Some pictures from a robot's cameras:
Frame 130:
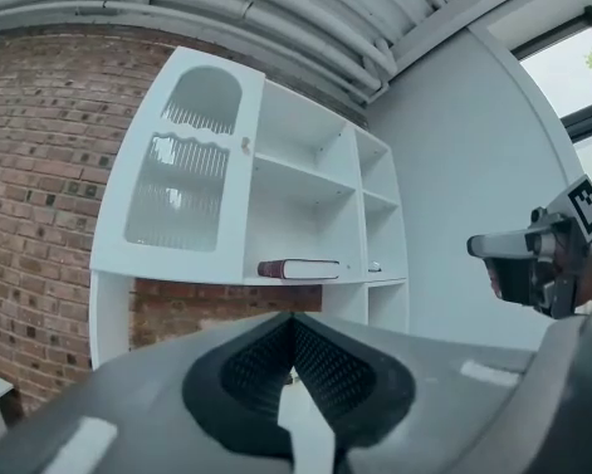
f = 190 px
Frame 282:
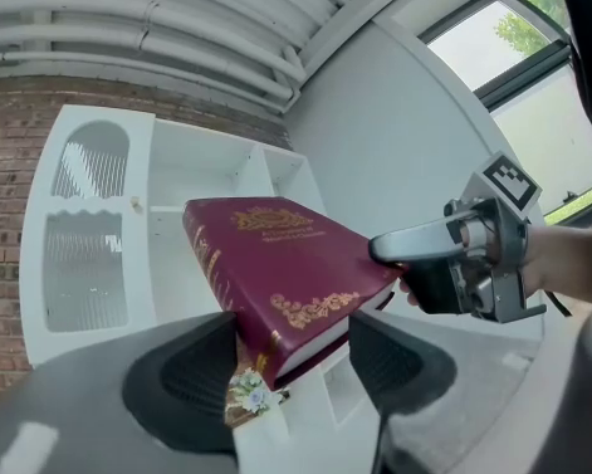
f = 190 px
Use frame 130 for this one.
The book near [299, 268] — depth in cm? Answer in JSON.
{"result_cm": 44.0}

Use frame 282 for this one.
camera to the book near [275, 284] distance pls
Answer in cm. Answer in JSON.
{"result_cm": 9.8}

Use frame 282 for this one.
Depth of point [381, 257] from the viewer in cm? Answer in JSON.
{"result_cm": 14.2}

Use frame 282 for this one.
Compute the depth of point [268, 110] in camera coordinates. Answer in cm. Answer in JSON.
{"result_cm": 114.9}

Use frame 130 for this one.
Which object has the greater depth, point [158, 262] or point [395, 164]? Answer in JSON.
{"result": "point [395, 164]"}

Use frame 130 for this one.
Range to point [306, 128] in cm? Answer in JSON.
{"result_cm": 72.8}

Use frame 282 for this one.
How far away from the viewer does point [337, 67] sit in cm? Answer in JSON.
{"result_cm": 99.6}

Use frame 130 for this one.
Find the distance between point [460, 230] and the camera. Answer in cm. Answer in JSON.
{"result_cm": 79.3}

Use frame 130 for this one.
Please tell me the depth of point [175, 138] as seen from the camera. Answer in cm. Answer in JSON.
{"result_cm": 34.1}

